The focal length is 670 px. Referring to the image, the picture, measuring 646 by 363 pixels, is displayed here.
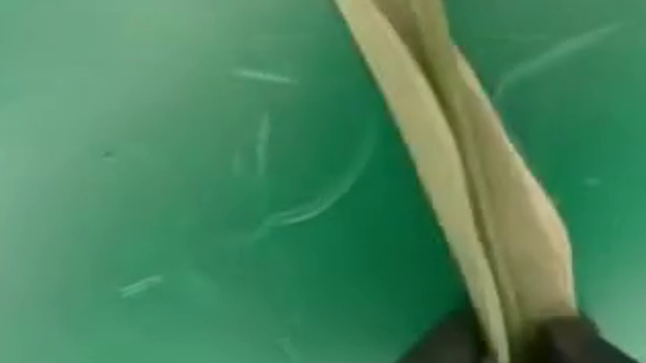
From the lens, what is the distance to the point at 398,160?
105mm

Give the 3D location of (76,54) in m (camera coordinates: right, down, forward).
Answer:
(-0.036, -0.019, 0.106)

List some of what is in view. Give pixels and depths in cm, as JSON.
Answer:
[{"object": "pale green stem", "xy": [474, 171], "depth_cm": 9.8}]

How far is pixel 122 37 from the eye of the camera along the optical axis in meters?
0.104

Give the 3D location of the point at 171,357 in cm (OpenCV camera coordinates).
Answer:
(-2.5, 3.0, 11.5)

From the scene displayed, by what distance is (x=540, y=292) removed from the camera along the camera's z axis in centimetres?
10.1

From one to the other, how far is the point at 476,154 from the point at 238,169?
39 mm

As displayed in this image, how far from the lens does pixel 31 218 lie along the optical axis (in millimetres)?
113

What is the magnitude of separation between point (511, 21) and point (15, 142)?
0.078m

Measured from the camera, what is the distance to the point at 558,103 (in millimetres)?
99

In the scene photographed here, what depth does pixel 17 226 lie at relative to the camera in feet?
0.371

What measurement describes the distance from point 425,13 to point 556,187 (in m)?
0.034

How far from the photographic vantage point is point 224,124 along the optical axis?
4.30 inches

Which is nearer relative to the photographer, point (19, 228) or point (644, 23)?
point (644, 23)

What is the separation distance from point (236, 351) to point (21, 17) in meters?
0.060

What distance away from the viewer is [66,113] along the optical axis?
10.8 centimetres
